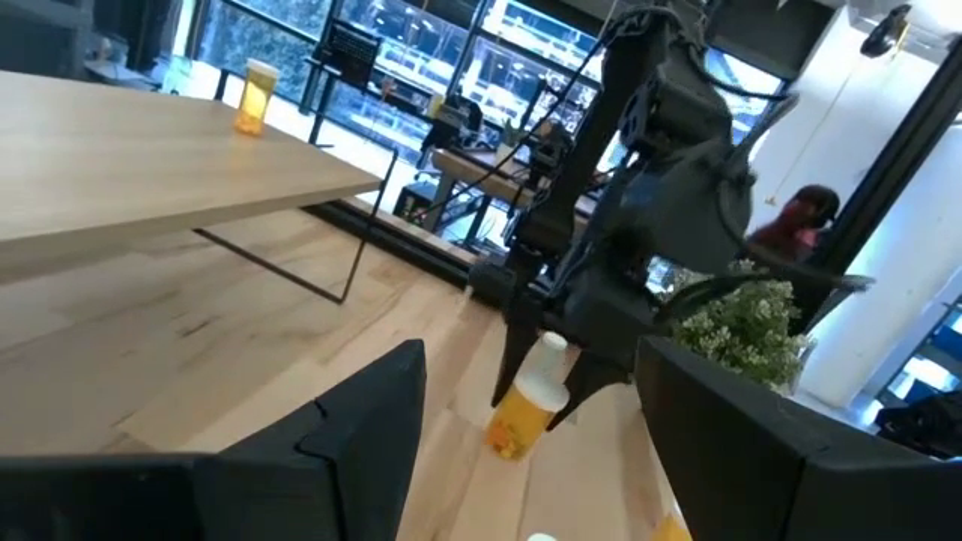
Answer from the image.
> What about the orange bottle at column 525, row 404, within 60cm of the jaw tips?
Yep.
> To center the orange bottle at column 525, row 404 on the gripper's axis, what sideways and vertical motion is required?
Right by 1.9cm; down by 16.3cm.
